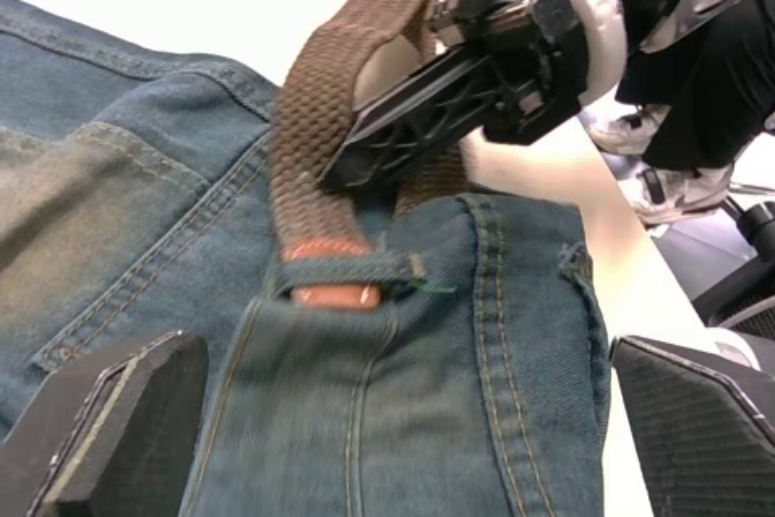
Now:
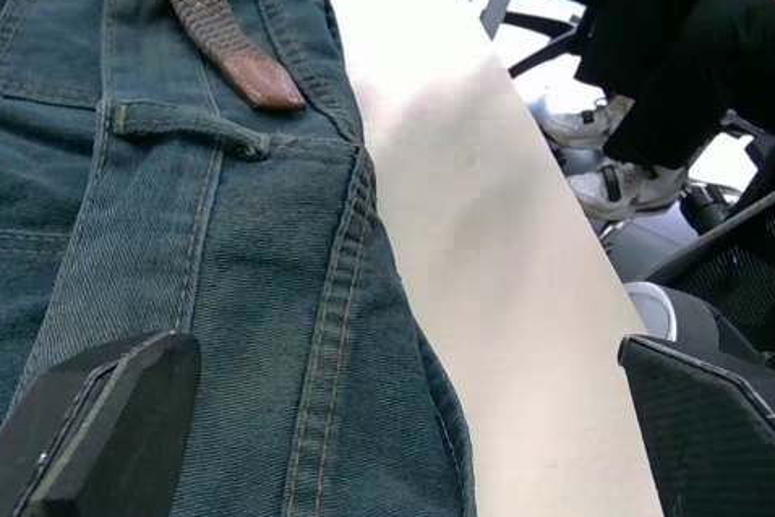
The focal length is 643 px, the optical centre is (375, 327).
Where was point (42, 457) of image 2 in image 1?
on the gripper
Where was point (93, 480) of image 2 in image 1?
on the gripper
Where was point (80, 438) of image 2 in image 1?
on the gripper
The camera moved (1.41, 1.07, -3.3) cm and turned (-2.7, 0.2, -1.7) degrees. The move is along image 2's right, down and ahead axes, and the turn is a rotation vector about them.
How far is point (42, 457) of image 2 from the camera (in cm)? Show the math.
In image 1: it moves with the camera, so can't triangulate
Depth by eye ≈ 6.1 cm
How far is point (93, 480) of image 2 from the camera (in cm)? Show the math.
In image 1: it moves with the camera, so can't triangulate
Depth by eye ≈ 6.1 cm
